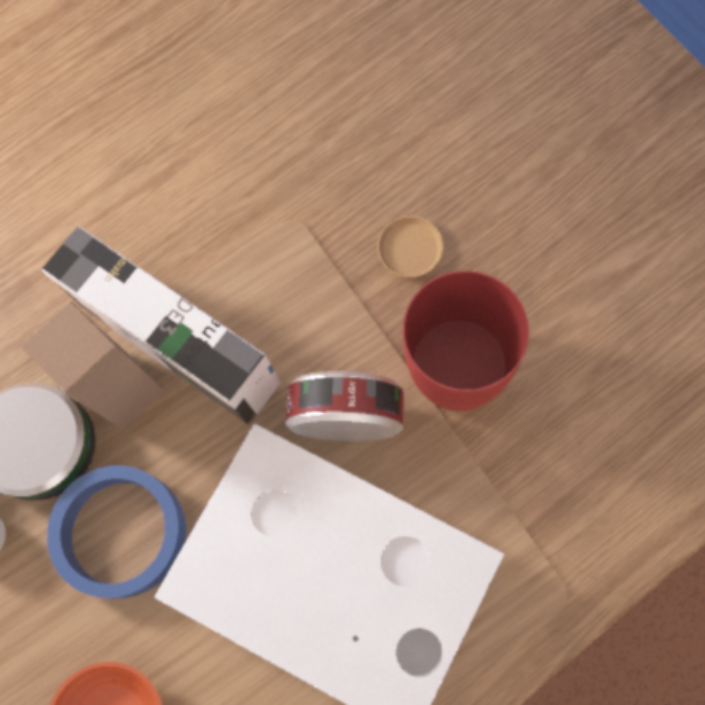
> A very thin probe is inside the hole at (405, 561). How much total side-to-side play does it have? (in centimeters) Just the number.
3.5
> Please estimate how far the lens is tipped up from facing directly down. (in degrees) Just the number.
16
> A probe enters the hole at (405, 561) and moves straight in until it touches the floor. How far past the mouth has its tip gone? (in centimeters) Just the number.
0.6
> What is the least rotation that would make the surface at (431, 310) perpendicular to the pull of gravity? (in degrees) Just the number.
85
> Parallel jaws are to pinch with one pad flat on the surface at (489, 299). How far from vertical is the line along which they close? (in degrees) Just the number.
87
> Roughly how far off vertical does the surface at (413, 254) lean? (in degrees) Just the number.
90
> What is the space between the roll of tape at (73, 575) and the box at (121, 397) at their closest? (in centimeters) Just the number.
3.2
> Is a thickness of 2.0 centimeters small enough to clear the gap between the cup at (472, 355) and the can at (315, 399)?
No.
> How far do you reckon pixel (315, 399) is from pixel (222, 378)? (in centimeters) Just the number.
6.6
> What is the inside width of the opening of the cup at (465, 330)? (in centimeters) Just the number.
8.4
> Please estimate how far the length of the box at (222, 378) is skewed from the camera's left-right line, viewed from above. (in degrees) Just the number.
36
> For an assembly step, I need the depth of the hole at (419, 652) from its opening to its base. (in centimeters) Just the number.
2.9
